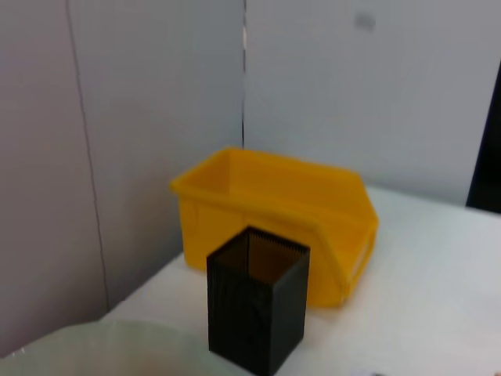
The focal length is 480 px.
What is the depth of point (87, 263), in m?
0.543
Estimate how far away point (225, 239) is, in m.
0.543
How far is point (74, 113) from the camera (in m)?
0.482
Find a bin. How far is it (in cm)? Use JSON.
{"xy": [315, 205], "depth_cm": 61.3}
